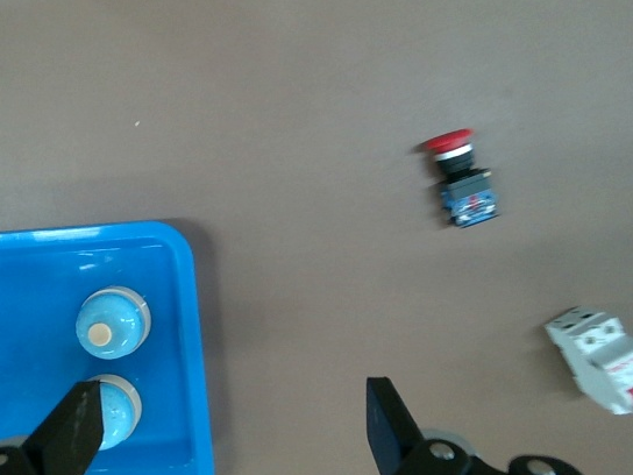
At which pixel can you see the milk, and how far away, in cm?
Milk not visible.
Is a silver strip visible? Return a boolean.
False
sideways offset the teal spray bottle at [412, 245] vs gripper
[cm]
Teal spray bottle not found.
